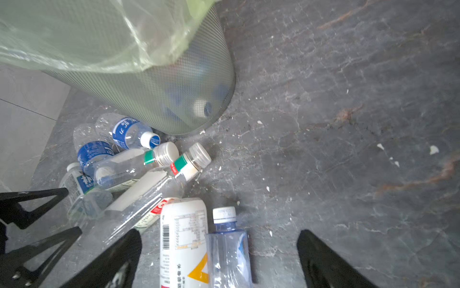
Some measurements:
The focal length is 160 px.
> Determine if the end effector, advanced 0.057 m along its pointing direction, would still be short of the white cap at (224,214). Return a boolean.
True
> how far left or right do the fingers have to go to be in line with the white cap at (224,214)
[m] Reply in plain English.
From here, 0.008 m right.
